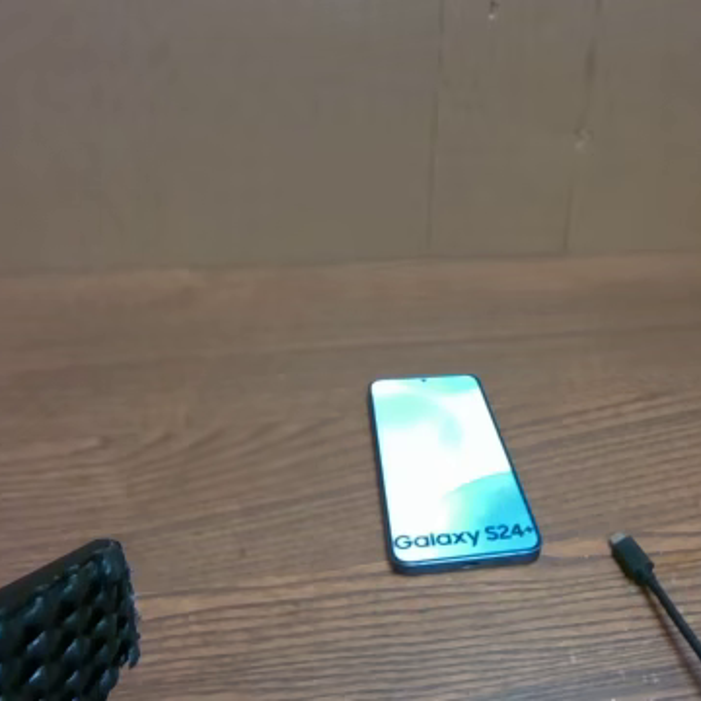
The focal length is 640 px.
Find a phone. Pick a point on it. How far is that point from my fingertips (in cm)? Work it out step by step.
Where the fingertips would meet: at (433, 575), depth: about 9.5 cm
Phone: at (462, 524), depth: about 31.6 cm
Forward = object depth - fingertip depth = 31.6 - 9.5 = 22.1 cm
Right of the fingertips: about 1.2 cm
Down from the fingertips: about 5.3 cm
Straight-line distance = sqrt(forward^2 + right^2 + down^2) = sqrt(22.1^2 + 1.2^2 + 5.3^2) = 22.8 cm
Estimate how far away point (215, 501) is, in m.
0.332
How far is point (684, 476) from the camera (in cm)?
36.9
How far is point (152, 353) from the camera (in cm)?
45.1
